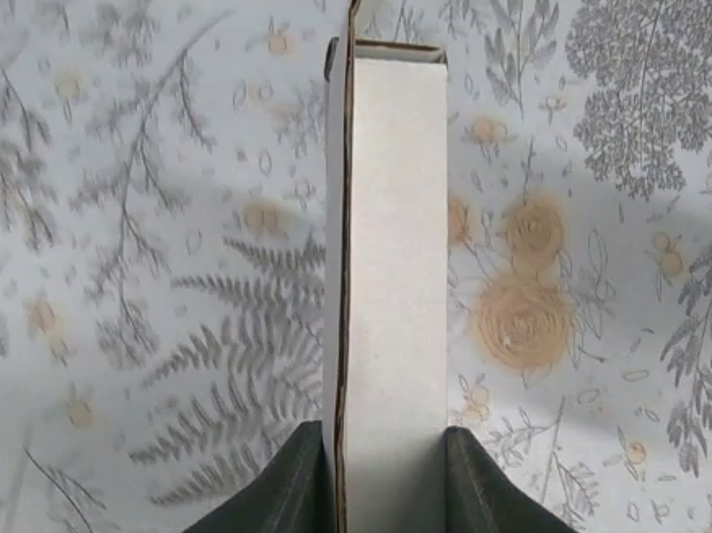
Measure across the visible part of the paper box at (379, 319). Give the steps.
Physical span ≈ 2.5 cm
Opposite edges: (328, 319), (445, 319)
Span in the image = 445 - 328 = 117 px
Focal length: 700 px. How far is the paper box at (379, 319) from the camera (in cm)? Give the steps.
Depth = focal length × physical span / span in the image = 700 × 2.5 / 117 = 15.0 cm
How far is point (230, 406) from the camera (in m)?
0.288
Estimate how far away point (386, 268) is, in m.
0.144
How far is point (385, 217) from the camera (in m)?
0.145
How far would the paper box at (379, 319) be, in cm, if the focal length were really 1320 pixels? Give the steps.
Depth = focal length × physical span / span in the image = 1320 × 2.5 / 117 = 28.2 cm
